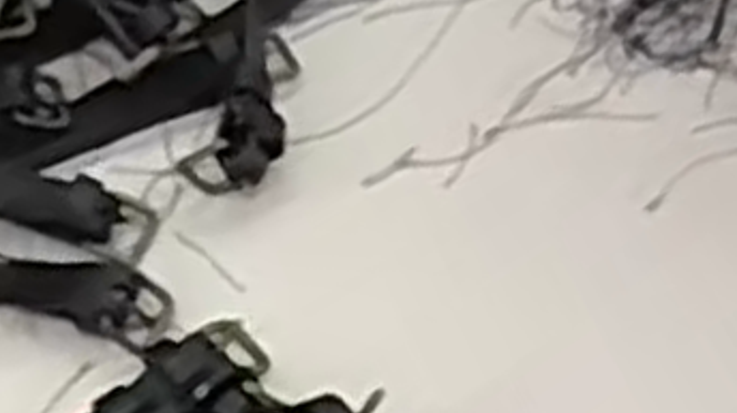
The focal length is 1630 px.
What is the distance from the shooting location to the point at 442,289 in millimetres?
486

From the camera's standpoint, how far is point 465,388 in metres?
0.467

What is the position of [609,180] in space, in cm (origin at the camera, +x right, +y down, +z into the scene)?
(7.4, -0.8, 50.1)

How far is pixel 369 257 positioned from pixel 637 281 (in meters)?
0.081

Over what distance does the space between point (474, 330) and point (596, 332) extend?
36mm

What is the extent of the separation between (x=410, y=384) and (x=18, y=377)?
111 millimetres

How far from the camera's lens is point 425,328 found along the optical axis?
48.0 cm

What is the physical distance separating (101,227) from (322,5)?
0.110 metres

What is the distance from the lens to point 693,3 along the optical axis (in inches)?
20.91

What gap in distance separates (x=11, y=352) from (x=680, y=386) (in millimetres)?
191

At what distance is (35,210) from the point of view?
1.593 ft

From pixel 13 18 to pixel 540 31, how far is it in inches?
6.56

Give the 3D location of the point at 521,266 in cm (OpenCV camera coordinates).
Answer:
(4.6, 1.8, 49.0)

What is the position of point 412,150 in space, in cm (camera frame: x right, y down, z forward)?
(1.4, -1.7, 51.1)

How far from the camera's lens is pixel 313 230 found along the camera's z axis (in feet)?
1.629

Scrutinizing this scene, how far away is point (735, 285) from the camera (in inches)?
18.89

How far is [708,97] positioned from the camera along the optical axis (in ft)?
1.690

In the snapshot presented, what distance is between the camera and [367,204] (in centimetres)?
50.3
